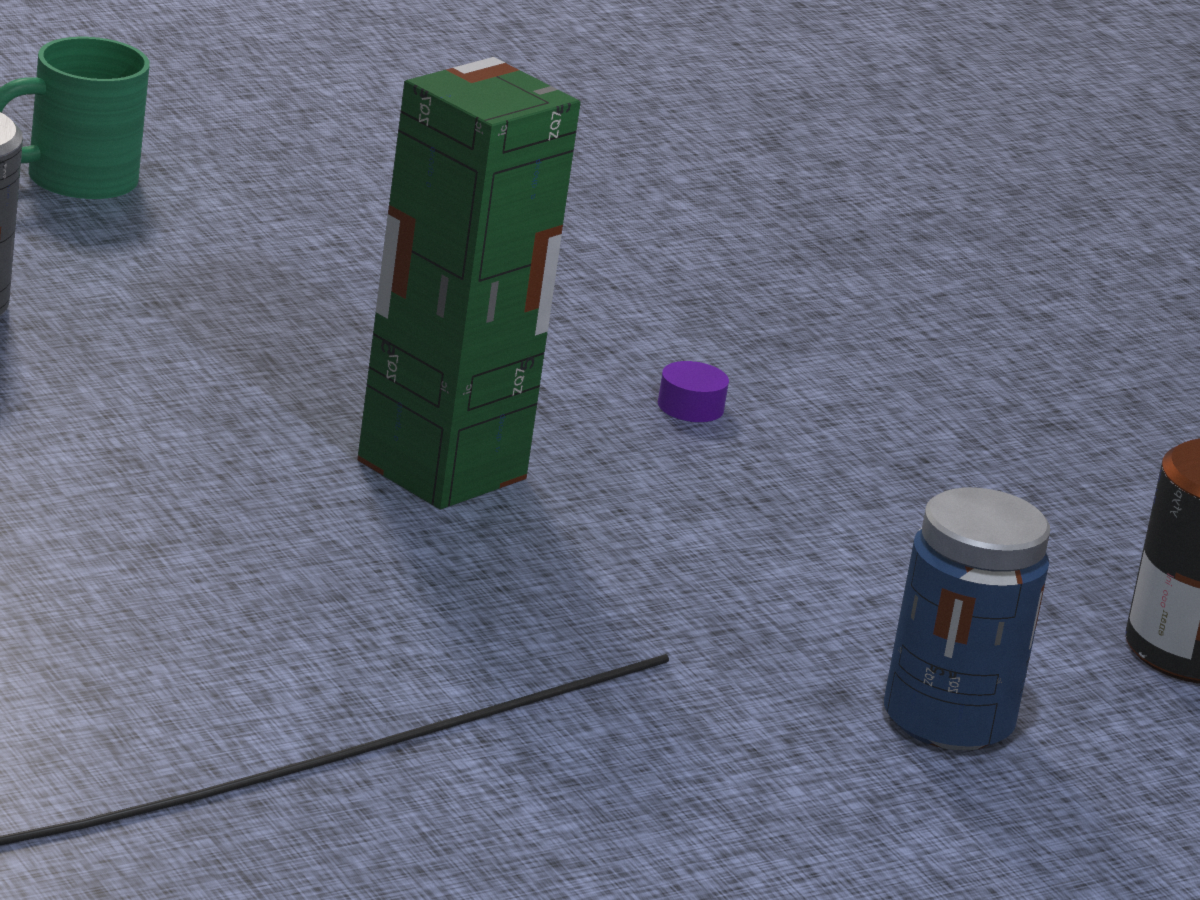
the depth at the jar at (968, 618)?
=> 2.20 m
Is the point at (385, 211) set back farther from the camera than the box at (467, 280)? Answer yes or no.
=> yes
What's the depth of the cap at (693, 391) in this frame?
=> 2.52 m
Quick one: depth of the mug at (85, 116)?
=> 2.66 m
What's nearer the camera in this picture, the point at (513, 146) or the point at (1125, 229)?
=> the point at (513, 146)
the depth at the point at (1195, 474)?
=> 2.31 m
Please tell me whether the point at (87, 825) or the point at (1053, 379) is farther from the camera.
=> the point at (1053, 379)
